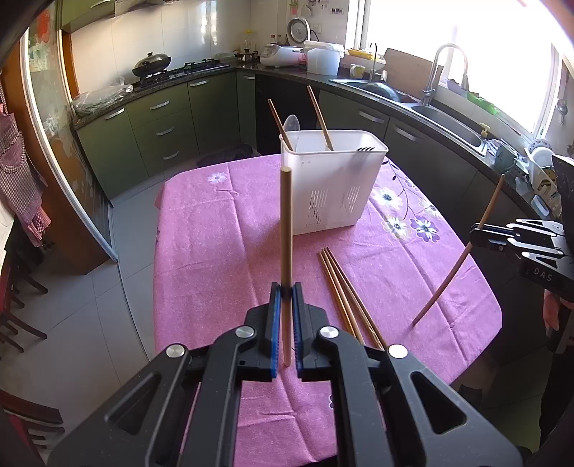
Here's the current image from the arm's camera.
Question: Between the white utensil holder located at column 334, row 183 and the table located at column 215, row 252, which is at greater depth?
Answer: The table.

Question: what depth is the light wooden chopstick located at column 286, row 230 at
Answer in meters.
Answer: 0.115 m.

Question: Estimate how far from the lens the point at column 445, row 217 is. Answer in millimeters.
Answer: 724 mm.

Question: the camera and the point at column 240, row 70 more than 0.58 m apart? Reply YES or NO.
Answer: YES.

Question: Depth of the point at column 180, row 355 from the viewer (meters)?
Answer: 0.063 m.

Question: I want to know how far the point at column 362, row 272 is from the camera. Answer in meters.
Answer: 0.327 m.

